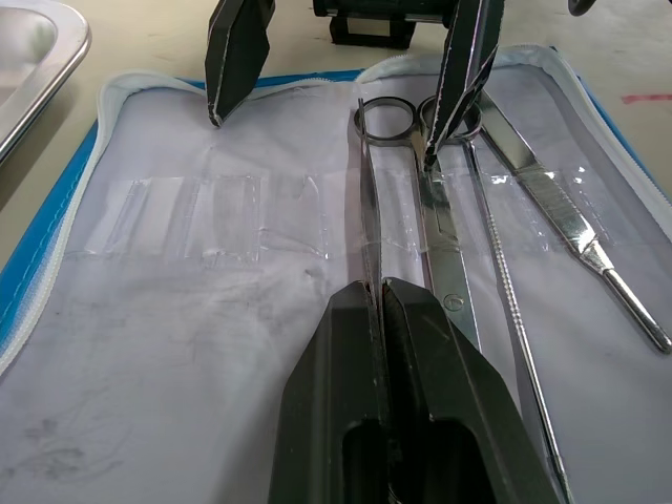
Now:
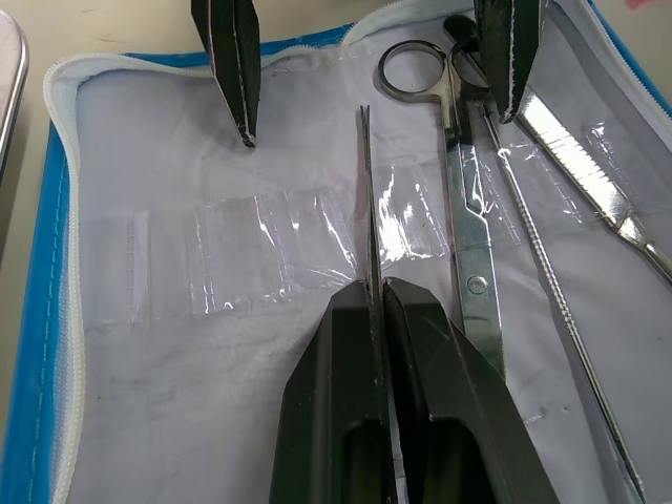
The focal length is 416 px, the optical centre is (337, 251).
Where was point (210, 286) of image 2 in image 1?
[185, 238]
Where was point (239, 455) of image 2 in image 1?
[167, 383]
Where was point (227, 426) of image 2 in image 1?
[163, 356]
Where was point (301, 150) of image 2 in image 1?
[301, 152]
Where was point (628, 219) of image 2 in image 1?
[591, 248]
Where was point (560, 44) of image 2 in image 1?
[549, 105]
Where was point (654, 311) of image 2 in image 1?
[605, 327]
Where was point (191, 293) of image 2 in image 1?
[168, 244]
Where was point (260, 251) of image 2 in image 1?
[241, 222]
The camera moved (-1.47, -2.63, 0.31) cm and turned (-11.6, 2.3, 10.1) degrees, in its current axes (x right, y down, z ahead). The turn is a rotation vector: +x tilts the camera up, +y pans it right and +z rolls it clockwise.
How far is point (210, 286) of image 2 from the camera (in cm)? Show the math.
Same point in image 1: (185, 238)
Lens distortion: small
With the camera's turn undone = (185, 238) rotated by (11.6, -2.3, -10.1) degrees = (155, 181)
Disparity in y = 181 - 286 = -105 px
Pixels from centre = 181 - 251 = -70 px
Depth = (focal length * move down - pixels from centre * move ahead) / disparity = (416 * (-2.63) - (-70) * 0.31) / (-105) = (-1094.08 - (-21.7)) / (-105) = -1072.38 / (-105) = 10.2 cm
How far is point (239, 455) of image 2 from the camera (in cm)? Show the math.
Same point in image 1: (167, 383)
Lens distortion: small
With the camera's turn undone = (167, 383) rotated by (11.6, -2.3, -10.1) degrees = (174, 324)
Disparity in y = 324 - 455 = -131 px
Pixels from centre = 324 - 251 = 73 px
Depth = (focal length * move down - pixels from centre * move ahead) / disparity = (416 * (-2.63) - 73 * 0.31) / (-131) = (-1094.08 - 22.63) / (-131) = -1116.71 / (-131) = 8.5 cm
